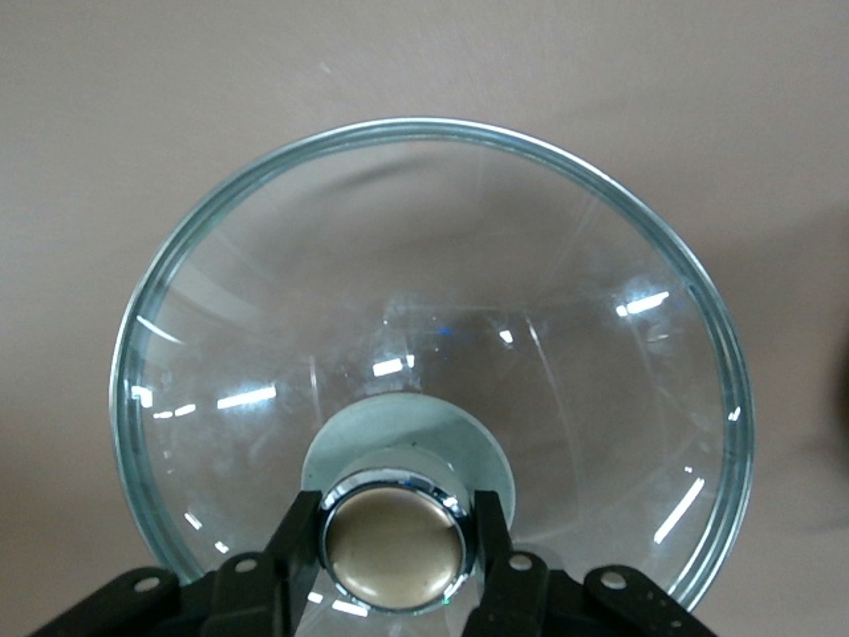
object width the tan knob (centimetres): 3.7
